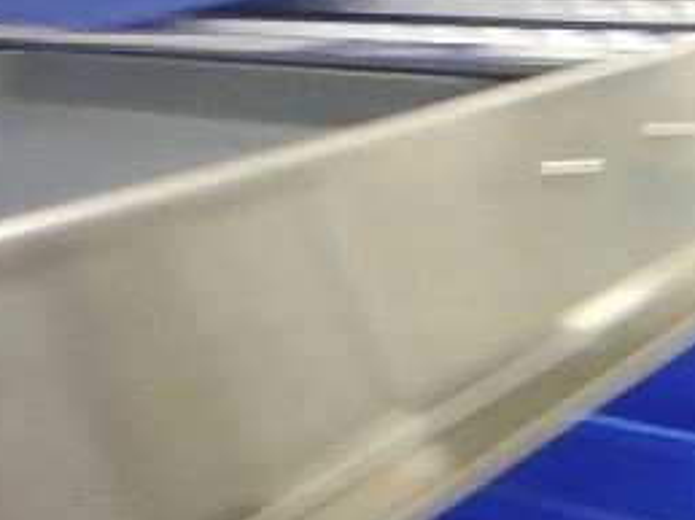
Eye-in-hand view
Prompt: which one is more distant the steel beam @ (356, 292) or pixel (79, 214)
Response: steel beam @ (356, 292)

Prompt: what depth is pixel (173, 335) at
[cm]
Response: 24.3

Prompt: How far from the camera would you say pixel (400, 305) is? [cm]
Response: 29.2

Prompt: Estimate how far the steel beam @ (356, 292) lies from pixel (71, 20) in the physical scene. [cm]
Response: 32.6

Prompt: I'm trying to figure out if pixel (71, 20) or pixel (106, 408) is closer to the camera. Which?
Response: pixel (106, 408)

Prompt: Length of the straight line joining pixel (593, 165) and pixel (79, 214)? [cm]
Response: 16.1

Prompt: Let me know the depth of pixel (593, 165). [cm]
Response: 34.7

